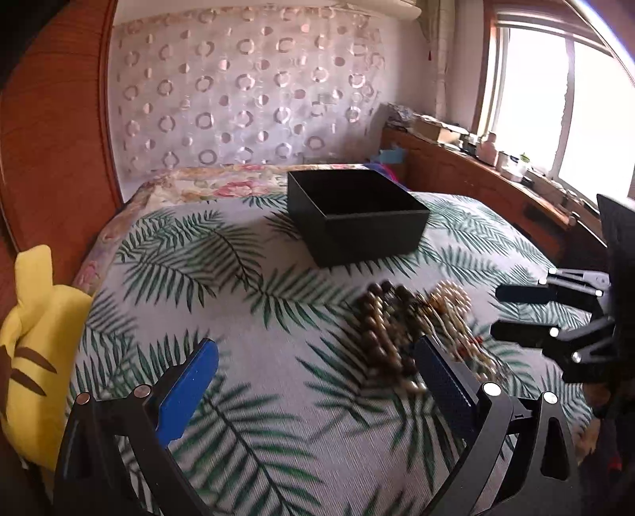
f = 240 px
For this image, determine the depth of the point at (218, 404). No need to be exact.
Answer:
~13 cm
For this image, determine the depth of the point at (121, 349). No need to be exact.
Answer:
~14 cm
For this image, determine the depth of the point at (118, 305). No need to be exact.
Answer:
~18 cm
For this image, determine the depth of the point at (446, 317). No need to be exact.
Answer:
~19 cm
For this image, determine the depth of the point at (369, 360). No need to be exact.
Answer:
~17 cm
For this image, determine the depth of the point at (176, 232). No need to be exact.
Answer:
~27 cm
